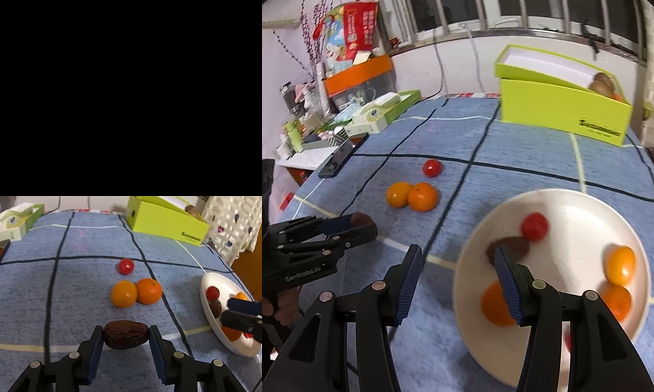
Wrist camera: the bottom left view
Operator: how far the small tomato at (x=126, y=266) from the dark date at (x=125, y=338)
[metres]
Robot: 0.128
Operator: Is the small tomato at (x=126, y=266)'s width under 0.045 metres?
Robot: yes
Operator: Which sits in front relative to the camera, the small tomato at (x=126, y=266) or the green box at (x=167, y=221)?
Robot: small tomato
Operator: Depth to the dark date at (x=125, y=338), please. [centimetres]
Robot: 10.6
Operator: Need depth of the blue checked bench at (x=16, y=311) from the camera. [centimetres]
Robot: 12.8
